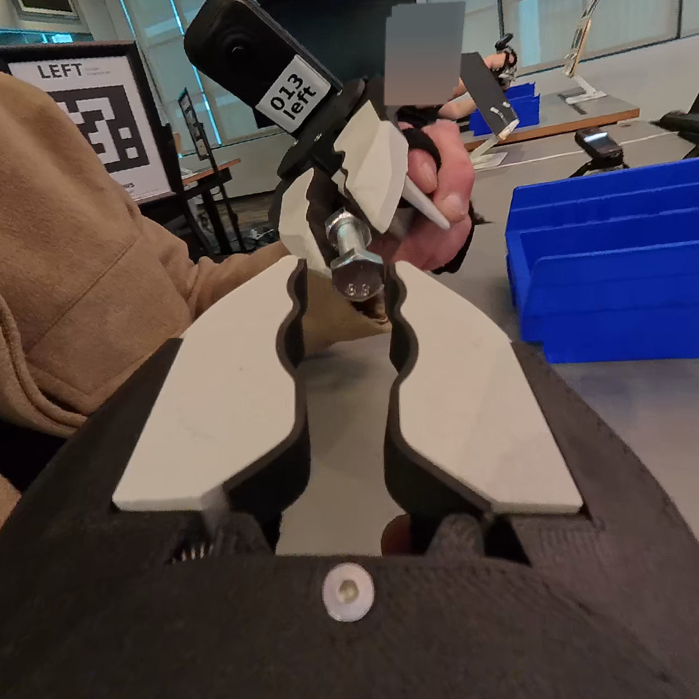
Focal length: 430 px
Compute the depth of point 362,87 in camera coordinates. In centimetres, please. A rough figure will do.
about 21 cm
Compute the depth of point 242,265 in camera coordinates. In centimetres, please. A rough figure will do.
about 38 cm
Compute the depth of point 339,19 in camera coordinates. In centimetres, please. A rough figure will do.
about 320 cm
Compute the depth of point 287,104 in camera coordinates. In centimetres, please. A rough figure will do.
about 24 cm
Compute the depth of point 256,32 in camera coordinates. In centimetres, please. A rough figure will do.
about 20 cm
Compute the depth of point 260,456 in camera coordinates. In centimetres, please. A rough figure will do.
about 7 cm
